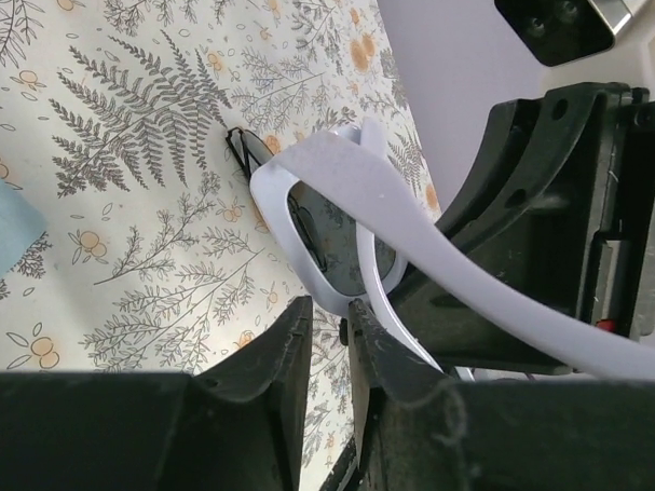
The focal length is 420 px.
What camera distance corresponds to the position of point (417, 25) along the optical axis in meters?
0.616

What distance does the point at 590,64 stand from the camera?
6.32 inches

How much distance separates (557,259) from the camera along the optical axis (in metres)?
0.149

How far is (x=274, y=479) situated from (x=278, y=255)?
0.290 m

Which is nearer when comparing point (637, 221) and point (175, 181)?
point (637, 221)

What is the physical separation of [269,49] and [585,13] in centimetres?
30.1

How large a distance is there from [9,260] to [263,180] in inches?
5.96

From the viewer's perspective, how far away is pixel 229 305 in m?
0.311

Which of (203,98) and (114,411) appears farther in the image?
(203,98)

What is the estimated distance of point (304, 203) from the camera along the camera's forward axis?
393 mm

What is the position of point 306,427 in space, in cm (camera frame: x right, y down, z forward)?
(-1.8, 15.7, 35.8)

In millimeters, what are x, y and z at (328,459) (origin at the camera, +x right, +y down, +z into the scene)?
(1, 193, 373)

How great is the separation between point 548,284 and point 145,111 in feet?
0.851

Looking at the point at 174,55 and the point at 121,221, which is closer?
the point at 121,221

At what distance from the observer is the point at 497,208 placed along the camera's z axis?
0.148m

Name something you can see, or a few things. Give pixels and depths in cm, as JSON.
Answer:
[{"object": "pale sunglasses", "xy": [311, 282], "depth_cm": 15.5}]

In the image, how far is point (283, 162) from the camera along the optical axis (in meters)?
0.134

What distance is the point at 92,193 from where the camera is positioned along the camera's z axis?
24.4 cm
